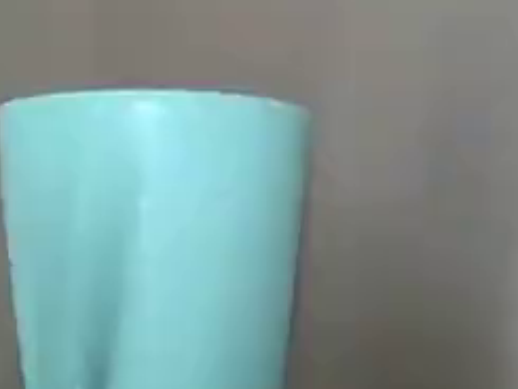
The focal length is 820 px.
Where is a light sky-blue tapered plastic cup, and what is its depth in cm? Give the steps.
Location: (149, 201)
Edges: (13, 291), (292, 291)
Size in the image = 292 - 13 = 279 px
Real size ≈ 6.3 cm
Depth = focal length * real size / size in the image = 820 * 6.3 / 279 = 18.5 cm
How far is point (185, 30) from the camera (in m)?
0.245
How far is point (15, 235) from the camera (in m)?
0.184
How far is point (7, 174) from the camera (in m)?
0.184
